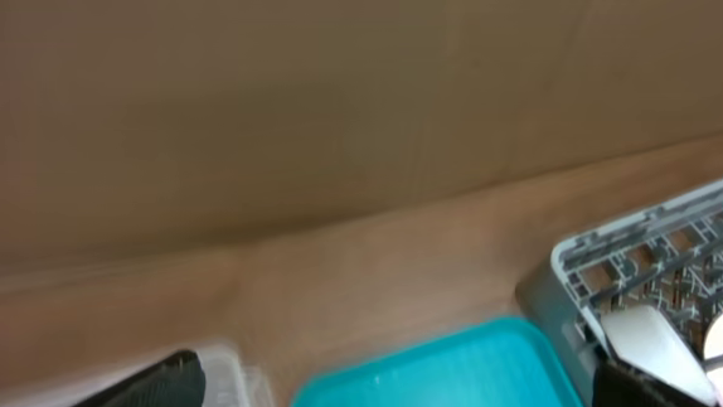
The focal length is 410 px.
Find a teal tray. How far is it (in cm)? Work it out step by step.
Pixel: (470, 395)
Edge pixels: (306, 385), (571, 385)
Apparent span = 571 - 306 = 265 px
Real span ≈ 28.9 cm
Distance = focal length * real span / apparent span = 410 * 28.9 / 265 = 44.7 cm
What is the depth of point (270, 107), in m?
0.364
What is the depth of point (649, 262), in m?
0.534
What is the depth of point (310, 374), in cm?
45.7
